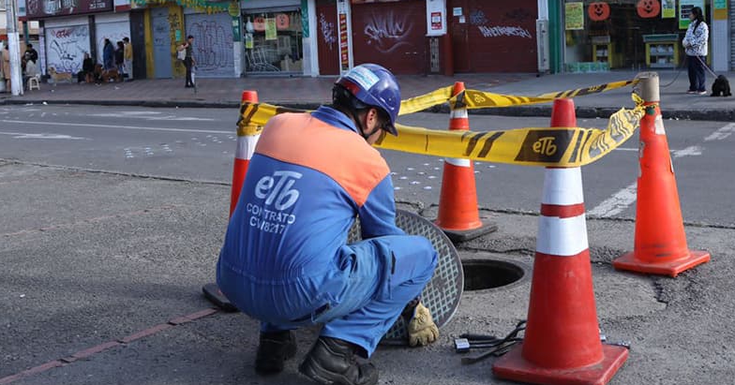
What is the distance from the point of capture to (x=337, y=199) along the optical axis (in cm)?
340

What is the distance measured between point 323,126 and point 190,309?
72.3 inches

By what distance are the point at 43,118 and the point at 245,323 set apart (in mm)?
18254

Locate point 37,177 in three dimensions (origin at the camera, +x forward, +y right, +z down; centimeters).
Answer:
(1023, -369, -18)

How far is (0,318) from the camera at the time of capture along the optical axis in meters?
4.86

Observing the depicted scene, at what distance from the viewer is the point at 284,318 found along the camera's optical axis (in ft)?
11.4

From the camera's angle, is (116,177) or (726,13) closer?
(116,177)

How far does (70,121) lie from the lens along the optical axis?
19822 millimetres

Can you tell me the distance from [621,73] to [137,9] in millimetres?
21992

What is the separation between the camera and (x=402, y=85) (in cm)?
2487

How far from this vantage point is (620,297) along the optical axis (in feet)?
15.2

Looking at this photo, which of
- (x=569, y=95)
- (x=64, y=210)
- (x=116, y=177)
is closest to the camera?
(x=569, y=95)

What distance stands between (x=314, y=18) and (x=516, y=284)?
26985mm

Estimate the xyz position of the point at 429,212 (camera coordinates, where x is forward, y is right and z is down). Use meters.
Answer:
(7.24, 0.52, 0.16)

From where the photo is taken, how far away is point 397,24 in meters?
28.8

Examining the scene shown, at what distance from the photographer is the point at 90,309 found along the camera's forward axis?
16.2 feet

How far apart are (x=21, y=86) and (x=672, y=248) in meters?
30.9

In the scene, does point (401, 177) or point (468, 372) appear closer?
point (468, 372)

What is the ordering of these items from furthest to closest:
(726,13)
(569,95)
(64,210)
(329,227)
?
1. (726,13)
2. (64,210)
3. (569,95)
4. (329,227)

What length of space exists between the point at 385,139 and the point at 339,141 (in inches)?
45.1

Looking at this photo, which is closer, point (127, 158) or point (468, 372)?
point (468, 372)

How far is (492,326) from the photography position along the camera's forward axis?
14.1 ft

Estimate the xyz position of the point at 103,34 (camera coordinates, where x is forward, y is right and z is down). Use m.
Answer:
(39.26, -11.51, -6.95)
